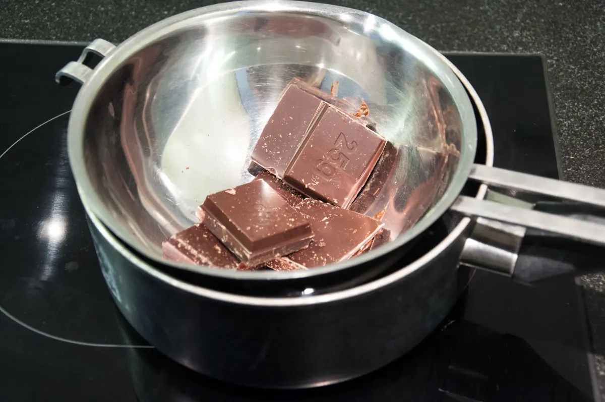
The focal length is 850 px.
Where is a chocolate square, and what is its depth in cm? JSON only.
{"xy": [256, 222], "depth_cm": 34.3}
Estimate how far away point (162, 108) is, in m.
0.408
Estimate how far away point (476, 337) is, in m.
0.350
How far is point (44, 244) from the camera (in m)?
0.378
